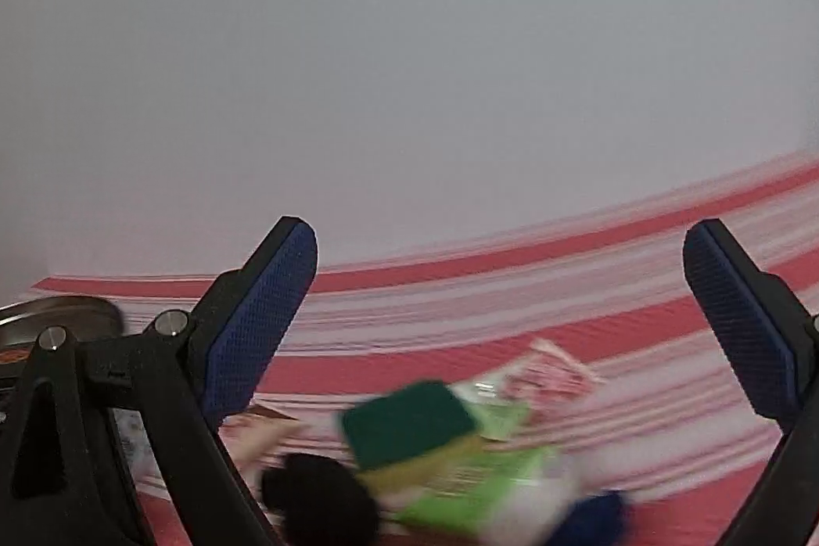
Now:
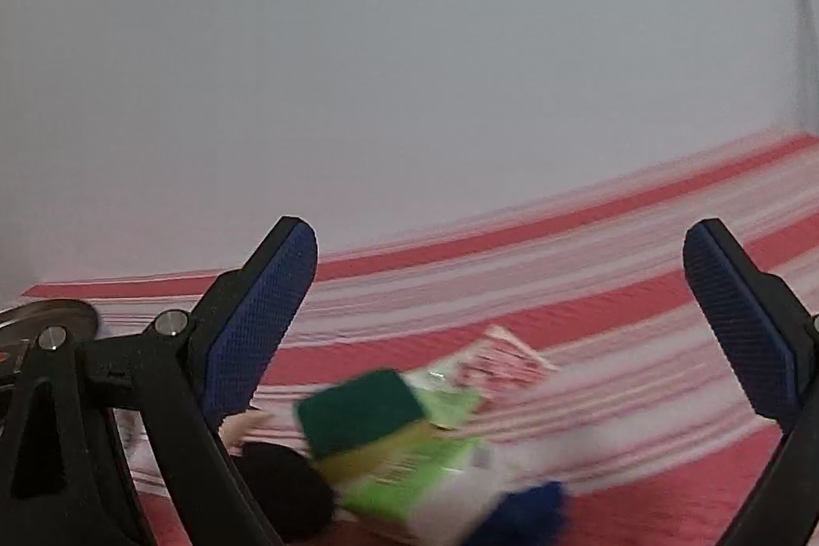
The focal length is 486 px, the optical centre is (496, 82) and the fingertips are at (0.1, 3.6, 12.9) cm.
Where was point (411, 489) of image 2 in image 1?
[478, 501]
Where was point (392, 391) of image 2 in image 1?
[439, 403]
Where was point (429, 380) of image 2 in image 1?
[476, 392]
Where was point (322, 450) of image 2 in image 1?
[369, 462]
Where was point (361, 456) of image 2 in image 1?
[410, 468]
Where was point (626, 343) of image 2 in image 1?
[671, 358]
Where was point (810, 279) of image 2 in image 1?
out of view
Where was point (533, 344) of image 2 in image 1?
[580, 358]
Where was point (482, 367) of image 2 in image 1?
[531, 379]
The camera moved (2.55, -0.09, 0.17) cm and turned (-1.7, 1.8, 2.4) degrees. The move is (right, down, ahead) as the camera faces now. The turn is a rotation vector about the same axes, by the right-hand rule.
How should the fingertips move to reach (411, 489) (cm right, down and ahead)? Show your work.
Match in image 1: (478, 501)
Lens distortion: too large to triangulate
Depth ≈ 13.0 cm
Right of the camera ≈ -3.2 cm
Down from the camera ≈ 15.0 cm
From the fingertips = (right, down, depth) − fingertips = (-3.2, 15.0, 13.0) − (0.1, 3.6, 12.9) = (-3.3, 11.4, 0.1) cm
If I closed now, would that point be between the fingertips? no
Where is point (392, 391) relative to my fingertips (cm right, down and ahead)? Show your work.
Match in image 1: (439, 403)
Lens distortion: too large to triangulate
Depth ≈ 20.0 cm
Right of the camera ≈ -5.1 cm
Down from the camera ≈ 15.2 cm
From the fingertips = (right, down, depth) − fingertips = (-5.1, 15.2, 20.0) − (0.1, 3.6, 12.9) = (-5.2, 11.6, 7.1) cm
If I closed now, would that point be between the fingertips? no
